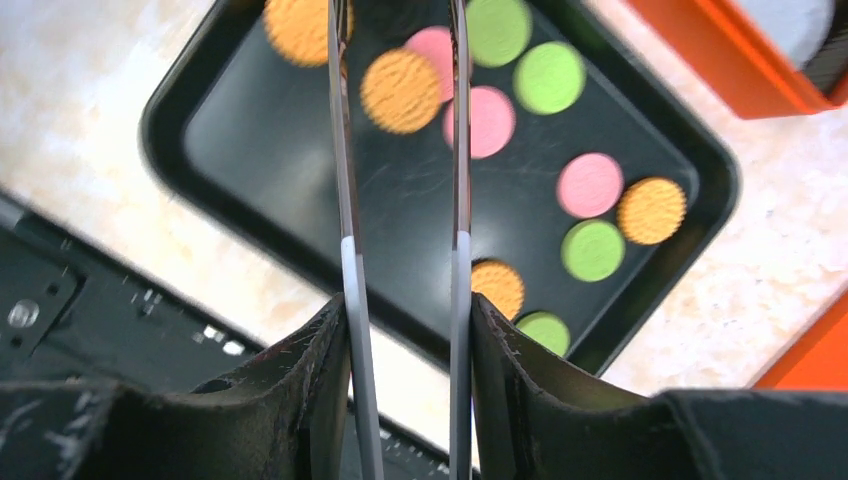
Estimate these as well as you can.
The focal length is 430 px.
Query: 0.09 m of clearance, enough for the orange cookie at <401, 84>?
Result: Yes
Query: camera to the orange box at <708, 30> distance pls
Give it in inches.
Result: 10.3 in
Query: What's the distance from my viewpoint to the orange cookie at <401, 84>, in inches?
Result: 10.3 in
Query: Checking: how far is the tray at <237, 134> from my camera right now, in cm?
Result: 26.8 cm
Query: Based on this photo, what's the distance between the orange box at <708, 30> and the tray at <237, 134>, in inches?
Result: 11.7 in
